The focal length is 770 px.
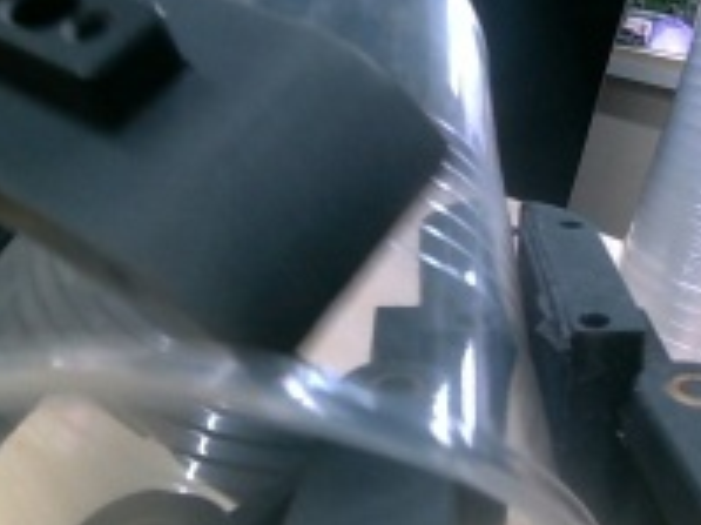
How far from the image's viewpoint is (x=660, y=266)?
0.195m

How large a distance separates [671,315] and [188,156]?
0.552 ft

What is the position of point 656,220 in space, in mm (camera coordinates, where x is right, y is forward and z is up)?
(83, 199, 11)

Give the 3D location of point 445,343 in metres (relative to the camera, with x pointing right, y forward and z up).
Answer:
(0.010, 0.076, -0.008)

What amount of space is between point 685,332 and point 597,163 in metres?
2.044

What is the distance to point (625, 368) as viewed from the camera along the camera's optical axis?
78mm

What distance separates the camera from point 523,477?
0.070 m

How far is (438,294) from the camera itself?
0.263ft

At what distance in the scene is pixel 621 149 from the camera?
6.705 ft

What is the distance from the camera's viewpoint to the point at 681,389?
70 millimetres

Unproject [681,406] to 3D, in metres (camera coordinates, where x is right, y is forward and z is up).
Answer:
(0.030, 0.067, -0.013)

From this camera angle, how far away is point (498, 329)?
0.081 meters

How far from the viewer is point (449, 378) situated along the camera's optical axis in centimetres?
7.3

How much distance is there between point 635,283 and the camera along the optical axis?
0.202 meters
